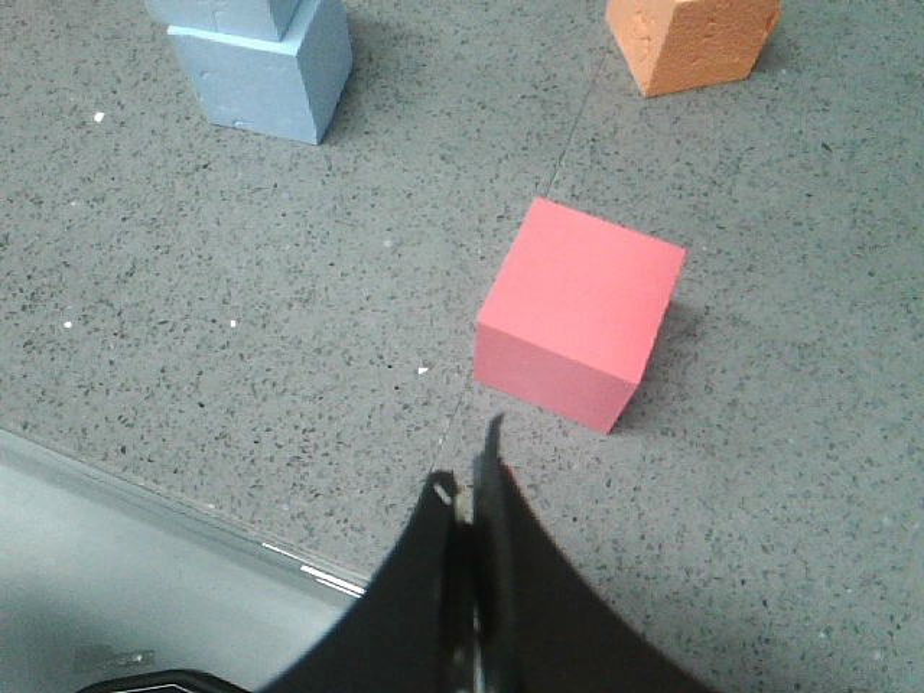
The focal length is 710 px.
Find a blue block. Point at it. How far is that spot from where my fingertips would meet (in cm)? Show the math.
Where the fingertips would meet: pixel (475, 524), depth ≈ 11.7 cm
Blue block: pixel (270, 87), depth ≈ 33.4 cm
Forward = object depth − fingertip depth = 33.4 − 11.7 = 21.7 cm
Right of the fingertips ≈ -9.0 cm
Down from the fingertips ≈ -14.5 cm
Total distance = √(forward² + right² + down²) = √(21.7² + (-9.0)² + (-14.5)²) = 27.6 cm
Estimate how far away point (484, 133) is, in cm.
36.9
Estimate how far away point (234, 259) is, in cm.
33.6
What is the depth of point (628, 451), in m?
0.29
